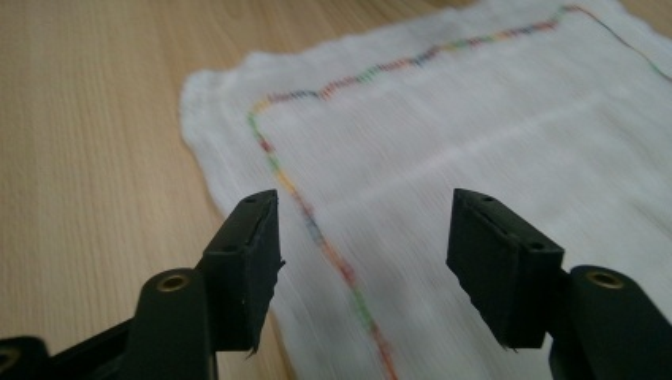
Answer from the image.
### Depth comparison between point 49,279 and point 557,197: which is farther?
Point 557,197.

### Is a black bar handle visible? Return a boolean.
False

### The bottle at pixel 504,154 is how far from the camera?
Bottle not found.

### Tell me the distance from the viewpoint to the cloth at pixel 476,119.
6.7 inches.

